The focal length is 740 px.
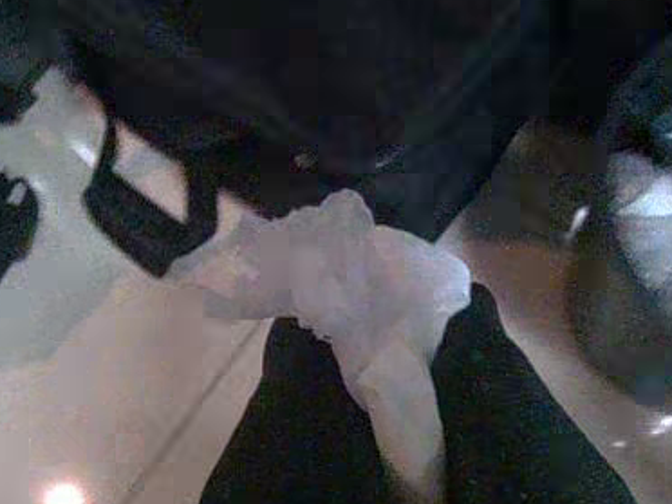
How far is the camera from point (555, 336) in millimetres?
622

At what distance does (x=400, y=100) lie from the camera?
1.414 ft

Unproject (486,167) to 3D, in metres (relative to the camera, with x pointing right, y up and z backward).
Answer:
(0.126, 0.071, -0.608)

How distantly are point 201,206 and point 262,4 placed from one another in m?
0.253

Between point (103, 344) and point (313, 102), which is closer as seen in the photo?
point (313, 102)

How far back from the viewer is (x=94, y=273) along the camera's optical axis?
69.9 cm

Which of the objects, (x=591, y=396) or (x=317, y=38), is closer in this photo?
(x=317, y=38)

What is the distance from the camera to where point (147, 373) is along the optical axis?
66.8 centimetres

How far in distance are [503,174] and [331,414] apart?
0.625 m

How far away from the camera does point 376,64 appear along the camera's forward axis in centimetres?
44.3

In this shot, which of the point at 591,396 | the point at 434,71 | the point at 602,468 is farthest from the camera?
the point at 591,396

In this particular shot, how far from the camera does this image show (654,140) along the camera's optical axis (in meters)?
0.524

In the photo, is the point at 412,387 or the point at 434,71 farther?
the point at 434,71

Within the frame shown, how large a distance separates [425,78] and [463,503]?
0.394 metres

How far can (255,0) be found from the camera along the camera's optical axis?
0.475 m

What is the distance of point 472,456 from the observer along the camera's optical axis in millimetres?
64

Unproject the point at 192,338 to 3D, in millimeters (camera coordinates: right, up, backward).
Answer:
(-132, -80, -668)

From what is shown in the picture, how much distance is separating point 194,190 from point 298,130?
26.6cm

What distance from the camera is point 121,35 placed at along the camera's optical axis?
51.1cm

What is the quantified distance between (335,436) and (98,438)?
0.658 meters

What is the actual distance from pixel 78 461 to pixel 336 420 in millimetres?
666

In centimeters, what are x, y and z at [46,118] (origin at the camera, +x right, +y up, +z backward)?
(-30.0, 13.9, -74.8)

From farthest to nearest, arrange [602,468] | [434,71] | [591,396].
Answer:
[591,396] → [434,71] → [602,468]
